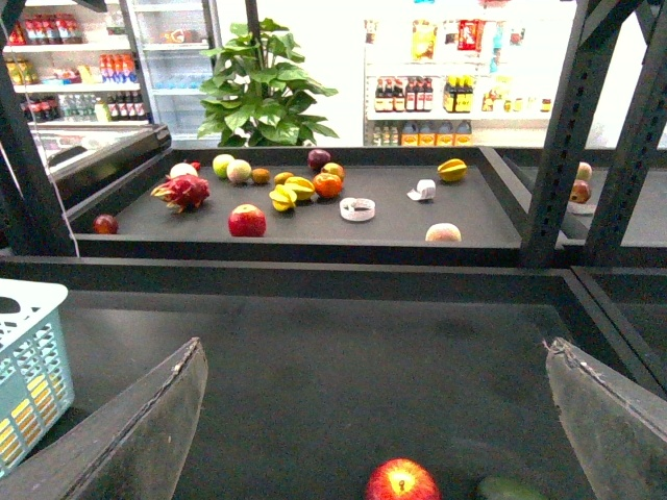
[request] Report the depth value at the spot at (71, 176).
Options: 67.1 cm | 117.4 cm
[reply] 117.4 cm
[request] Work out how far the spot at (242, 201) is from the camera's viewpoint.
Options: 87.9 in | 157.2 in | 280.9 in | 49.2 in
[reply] 49.2 in
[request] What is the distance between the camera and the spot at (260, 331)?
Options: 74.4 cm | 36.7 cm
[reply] 74.4 cm
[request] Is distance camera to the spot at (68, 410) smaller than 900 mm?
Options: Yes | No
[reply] Yes
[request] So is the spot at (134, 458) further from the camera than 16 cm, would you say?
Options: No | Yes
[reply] No
